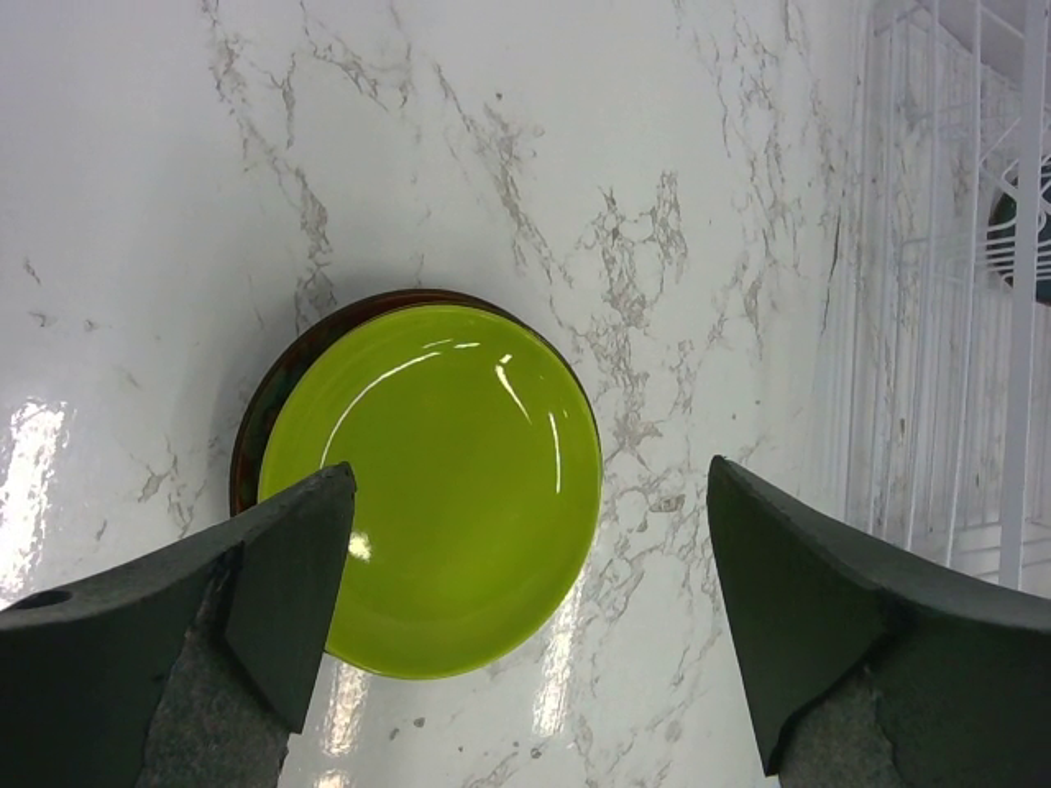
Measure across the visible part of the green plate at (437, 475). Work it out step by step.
True size ≈ 15.1 cm
Edges: (364, 323), (514, 648)
Apparent size = √((514 - 364)² + (648 - 323)²) = 358 px
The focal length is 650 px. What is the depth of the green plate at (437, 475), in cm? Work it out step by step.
Depth = focal length × true size / apparent size = 650 × 15.1 / 358 = 27.4 cm
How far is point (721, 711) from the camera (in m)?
0.393
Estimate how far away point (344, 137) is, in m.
0.268
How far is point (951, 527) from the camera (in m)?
0.518
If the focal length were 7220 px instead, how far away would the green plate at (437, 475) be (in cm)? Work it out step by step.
Depth = focal length × true size / apparent size = 7220 × 15.1 / 358 = 304.5 cm
